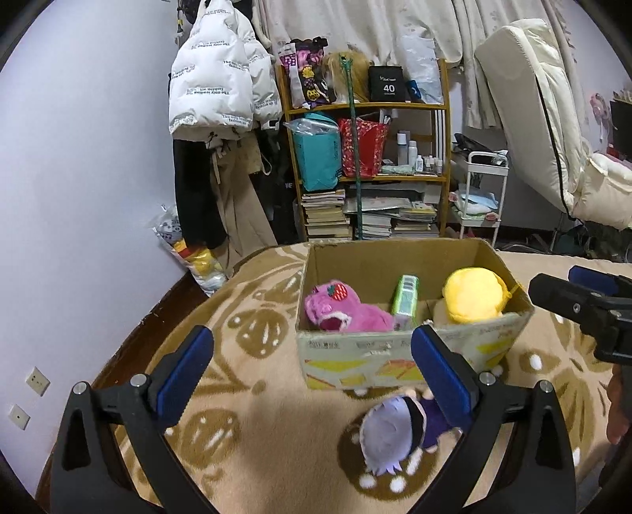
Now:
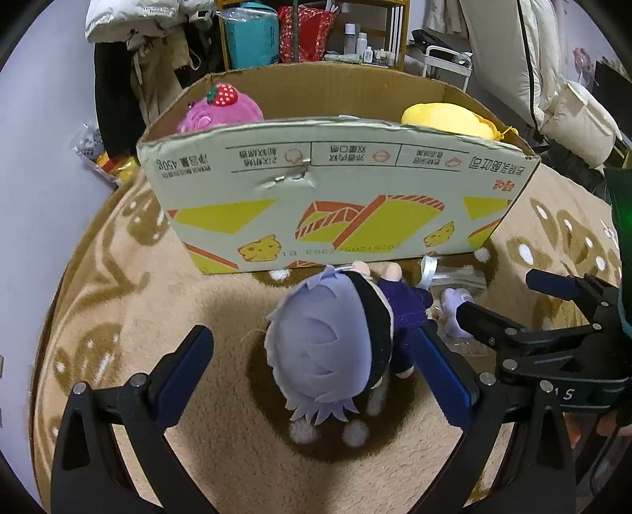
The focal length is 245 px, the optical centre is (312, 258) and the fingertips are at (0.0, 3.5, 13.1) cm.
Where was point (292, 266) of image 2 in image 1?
[369, 387]
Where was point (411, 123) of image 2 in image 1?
[449, 299]
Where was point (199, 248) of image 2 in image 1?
[315, 377]
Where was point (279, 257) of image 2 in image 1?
[363, 383]
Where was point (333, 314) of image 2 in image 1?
[395, 419]
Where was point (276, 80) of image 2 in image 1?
[360, 254]
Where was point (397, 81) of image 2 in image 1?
[444, 247]
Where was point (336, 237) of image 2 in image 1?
[398, 374]
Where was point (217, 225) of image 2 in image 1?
[332, 368]
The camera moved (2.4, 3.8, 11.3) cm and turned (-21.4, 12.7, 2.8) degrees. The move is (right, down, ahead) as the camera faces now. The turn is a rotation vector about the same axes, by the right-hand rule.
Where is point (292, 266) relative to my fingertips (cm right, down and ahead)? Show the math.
Match in image 1: (369, 387)
Lens distortion: too large to triangulate
Depth by eye: about 17.2 cm
Right of the camera = (x - centre x) * depth / focal length = (292 - 312) * 17.2 / 245 = -1.4 cm
Down from the camera = (y - centre y) * depth / focal length = (266 - 258) * 17.2 / 245 = 0.6 cm
Offset = (right, down, depth) - fingertips = (-1.4, 0.6, 17.2) - (0.0, 3.5, 13.1) = (-1.4, -2.9, 4.1) cm
If I closed now, would that point be between the fingertips? no
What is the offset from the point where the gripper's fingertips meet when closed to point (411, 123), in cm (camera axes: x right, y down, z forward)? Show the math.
Match in image 1: (449, 299)
Lens distortion: too large to triangulate
Depth by eye: about 14.7 cm
Right of the camera: about 7.2 cm
Down from the camera: about -9.8 cm
Offset = (right, down, depth) - fingertips = (7.2, -9.8, 14.7) - (0.0, 3.5, 13.1) = (7.2, -13.3, 1.6) cm
If I closed now, would that point be between the fingertips? no
